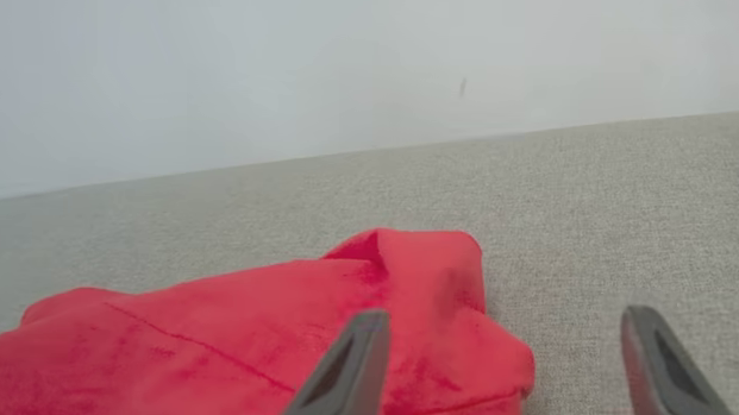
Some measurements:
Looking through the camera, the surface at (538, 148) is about 39cm away.
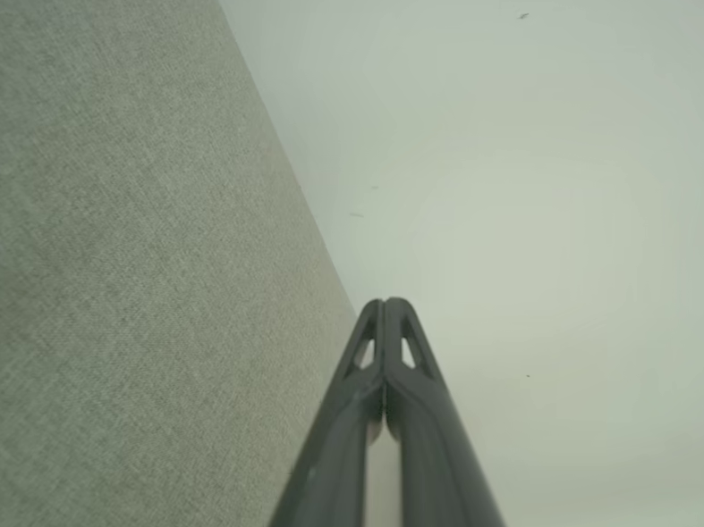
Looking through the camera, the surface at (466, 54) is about 49cm away.
